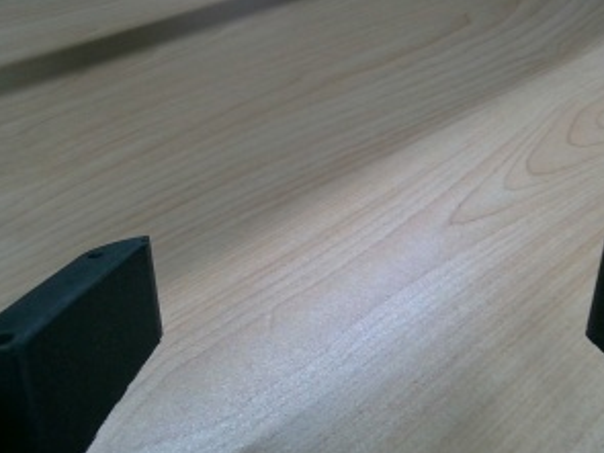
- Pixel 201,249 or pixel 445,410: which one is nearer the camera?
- pixel 445,410
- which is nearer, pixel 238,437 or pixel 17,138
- pixel 238,437
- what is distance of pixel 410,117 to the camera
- 225 mm
